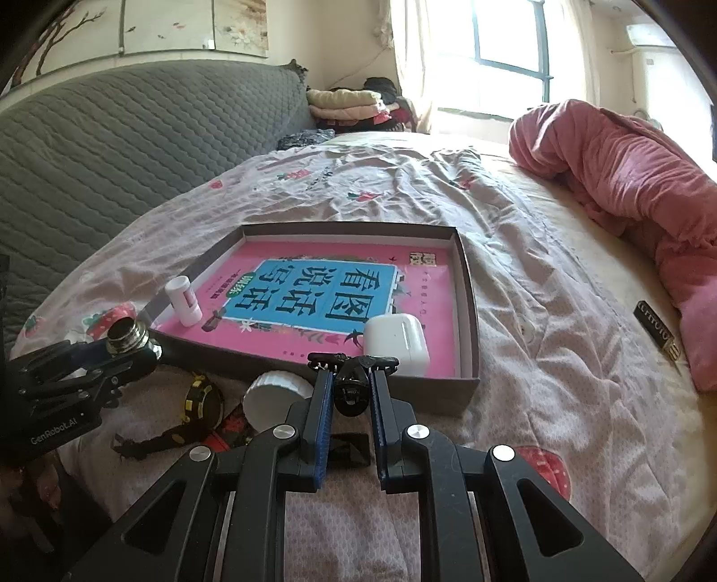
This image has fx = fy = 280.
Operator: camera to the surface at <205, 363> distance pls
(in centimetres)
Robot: ~19.3cm
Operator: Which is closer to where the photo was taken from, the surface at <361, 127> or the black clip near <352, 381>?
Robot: the black clip near <352, 381>
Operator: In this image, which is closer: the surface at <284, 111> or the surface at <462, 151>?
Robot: the surface at <462, 151>
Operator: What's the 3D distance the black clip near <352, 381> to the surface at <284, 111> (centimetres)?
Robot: ~164.2cm
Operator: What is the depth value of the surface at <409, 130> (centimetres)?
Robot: ~202.1cm
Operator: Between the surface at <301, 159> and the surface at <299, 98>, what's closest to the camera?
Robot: the surface at <301, 159>
